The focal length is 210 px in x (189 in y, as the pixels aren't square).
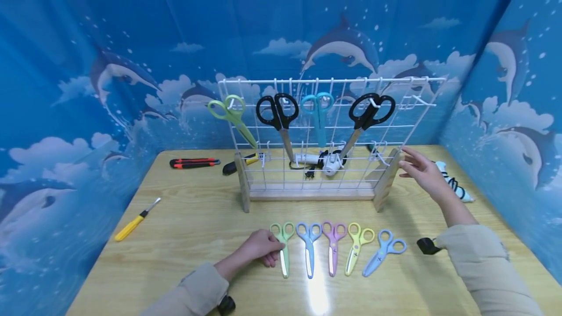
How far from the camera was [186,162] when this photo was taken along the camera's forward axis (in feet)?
2.240

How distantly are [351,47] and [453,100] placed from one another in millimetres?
388

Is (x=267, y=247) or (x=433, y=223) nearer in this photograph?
(x=267, y=247)

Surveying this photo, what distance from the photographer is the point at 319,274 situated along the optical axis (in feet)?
1.480

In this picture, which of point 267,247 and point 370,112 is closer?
point 370,112

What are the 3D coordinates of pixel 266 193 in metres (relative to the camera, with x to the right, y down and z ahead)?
(-0.042, 0.110, 0.581)

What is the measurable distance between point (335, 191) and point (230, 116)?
368mm

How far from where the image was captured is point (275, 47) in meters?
0.500

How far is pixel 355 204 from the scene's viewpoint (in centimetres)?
57.4

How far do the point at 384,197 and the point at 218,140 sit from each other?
542mm

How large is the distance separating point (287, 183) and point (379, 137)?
381 millimetres

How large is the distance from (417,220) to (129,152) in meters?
0.793

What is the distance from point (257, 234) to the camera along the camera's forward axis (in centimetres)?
45.4

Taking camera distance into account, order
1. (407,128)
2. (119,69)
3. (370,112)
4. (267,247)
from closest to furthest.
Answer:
(370,112), (267,247), (119,69), (407,128)

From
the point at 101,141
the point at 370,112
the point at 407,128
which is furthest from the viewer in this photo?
the point at 407,128

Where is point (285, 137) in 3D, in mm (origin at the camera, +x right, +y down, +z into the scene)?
(8, -43, 395)

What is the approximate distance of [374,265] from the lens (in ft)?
1.500

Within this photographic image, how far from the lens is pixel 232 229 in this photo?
52.5 cm

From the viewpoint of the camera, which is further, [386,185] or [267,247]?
[386,185]

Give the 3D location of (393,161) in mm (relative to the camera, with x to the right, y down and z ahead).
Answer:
(250, 7, 465)

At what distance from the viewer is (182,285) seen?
0.359 m

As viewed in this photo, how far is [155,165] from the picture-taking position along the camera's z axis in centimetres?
69.2

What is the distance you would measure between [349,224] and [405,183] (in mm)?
244
